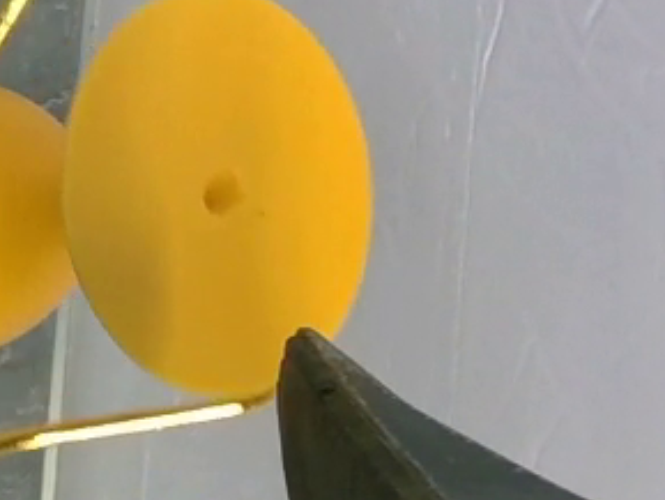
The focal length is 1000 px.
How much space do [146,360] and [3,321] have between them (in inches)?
3.14

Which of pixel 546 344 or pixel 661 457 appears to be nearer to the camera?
pixel 661 457

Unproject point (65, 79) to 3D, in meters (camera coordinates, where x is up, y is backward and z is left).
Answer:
(0.100, -0.563, 0.156)

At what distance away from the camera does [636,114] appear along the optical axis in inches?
16.34

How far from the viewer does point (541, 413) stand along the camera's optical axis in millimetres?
427

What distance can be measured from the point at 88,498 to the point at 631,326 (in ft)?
1.034

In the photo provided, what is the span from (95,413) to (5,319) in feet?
1.147

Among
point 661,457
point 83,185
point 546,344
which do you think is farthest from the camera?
point 546,344

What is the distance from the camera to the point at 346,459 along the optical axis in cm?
10.6

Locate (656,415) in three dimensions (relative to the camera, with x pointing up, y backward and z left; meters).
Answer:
(-0.061, -0.400, -0.116)

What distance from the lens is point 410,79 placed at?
0.479 metres

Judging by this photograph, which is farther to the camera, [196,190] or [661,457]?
[661,457]

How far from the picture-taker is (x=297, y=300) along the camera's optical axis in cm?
19.5

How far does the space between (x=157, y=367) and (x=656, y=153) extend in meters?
0.289

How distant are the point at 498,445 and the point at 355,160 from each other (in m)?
0.257

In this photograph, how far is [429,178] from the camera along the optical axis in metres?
0.469

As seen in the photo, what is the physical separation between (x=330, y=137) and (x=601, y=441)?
0.251 m

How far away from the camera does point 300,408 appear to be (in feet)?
0.428

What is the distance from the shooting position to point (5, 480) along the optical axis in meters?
0.535

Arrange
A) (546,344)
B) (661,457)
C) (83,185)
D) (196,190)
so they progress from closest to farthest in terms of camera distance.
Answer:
(83,185) → (196,190) → (661,457) → (546,344)

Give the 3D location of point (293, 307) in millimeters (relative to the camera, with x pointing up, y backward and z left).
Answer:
(-11, -194, 8)

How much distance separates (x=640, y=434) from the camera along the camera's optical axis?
0.402m

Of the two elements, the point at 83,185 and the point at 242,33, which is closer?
the point at 83,185
